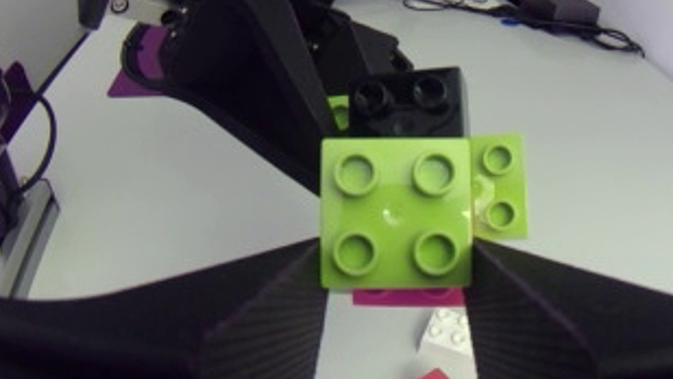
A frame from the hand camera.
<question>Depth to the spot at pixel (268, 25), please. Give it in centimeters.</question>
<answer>15.2 centimeters</answer>
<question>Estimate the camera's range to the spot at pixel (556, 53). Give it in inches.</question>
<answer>29.8 inches</answer>
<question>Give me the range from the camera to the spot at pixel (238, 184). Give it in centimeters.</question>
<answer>46.3 centimeters</answer>
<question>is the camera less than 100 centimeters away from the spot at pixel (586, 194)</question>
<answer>Yes</answer>
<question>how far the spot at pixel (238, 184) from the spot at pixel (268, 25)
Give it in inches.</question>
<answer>12.7 inches</answer>
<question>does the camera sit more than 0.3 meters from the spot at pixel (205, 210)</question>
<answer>Yes</answer>
